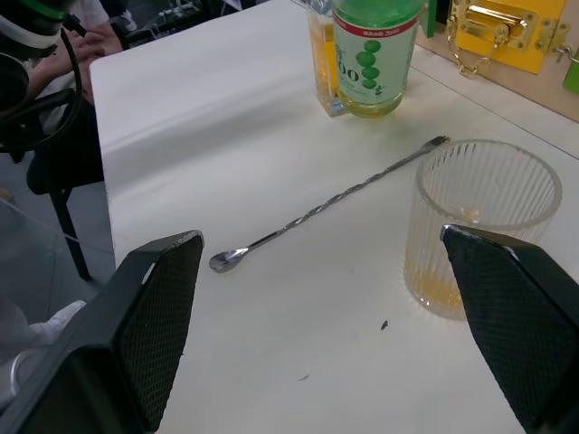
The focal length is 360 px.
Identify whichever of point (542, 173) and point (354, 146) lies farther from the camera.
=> Point (354, 146)
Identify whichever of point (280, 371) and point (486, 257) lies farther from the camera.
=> Point (280, 371)
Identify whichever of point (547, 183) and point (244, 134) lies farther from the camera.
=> Point (244, 134)
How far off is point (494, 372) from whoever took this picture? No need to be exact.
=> 8 cm
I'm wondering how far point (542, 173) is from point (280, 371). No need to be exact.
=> 19 cm
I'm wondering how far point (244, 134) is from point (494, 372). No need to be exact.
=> 35 cm
